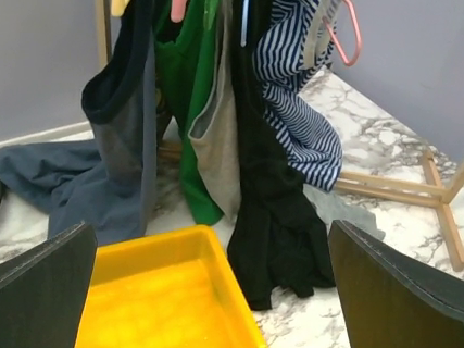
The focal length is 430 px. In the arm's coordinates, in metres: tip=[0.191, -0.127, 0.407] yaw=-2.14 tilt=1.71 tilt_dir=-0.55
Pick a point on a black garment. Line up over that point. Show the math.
Black garment: at (279, 248)
Going straight down, the gripper lands: below the image
Error right in the image ≈ 0.114 m
Error up in the image ≈ 0.260 m
Image right, in the arm's axes = (cos(yaw), sin(yaw)) = (cos(-2.14), sin(-2.14)) = (-0.539, -0.842)
Image up, in the arm's axes = (-sin(yaw), cos(yaw)) = (0.842, -0.539)
Move = error right * image right + error up * image up = 0.114 * (-0.539, -0.842) + 0.260 * (0.842, -0.539) = (0.157, -0.236) m
Goal = tip + move = (0.191, -0.127) + (0.157, -0.236) = (0.348, -0.363) m
Distance to move = sqrt(0.157^2 + (-0.236)^2) = 0.283 m
Already lined up (within 0.02 m)? 0.283 >= 0.02, so no
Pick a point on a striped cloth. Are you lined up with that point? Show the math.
Striped cloth: at (296, 47)
Going straight down, the gripper lands: below the image
Error right in the image ≈ 0.100 m
Error up in the image ≈ 0.384 m
Image right, in the arm's axes = (cos(yaw), sin(yaw)) = (cos(-2.14), sin(-2.14)) = (-0.539, -0.842)
Image up, in the arm's axes = (-sin(yaw), cos(yaw)) = (0.842, -0.539)
Move = error right * image right + error up * image up = 0.100 * (-0.539, -0.842) + 0.384 * (0.842, -0.539) = (0.269, -0.291) m
Goal = tip + move = (0.191, -0.127) + (0.269, -0.291) = (0.460, -0.418) m
Distance to move = sqrt(0.269^2 + (-0.291)^2) = 0.396 m
Lined up (within 0.02 m)? 0.396 >= 0.02, so no
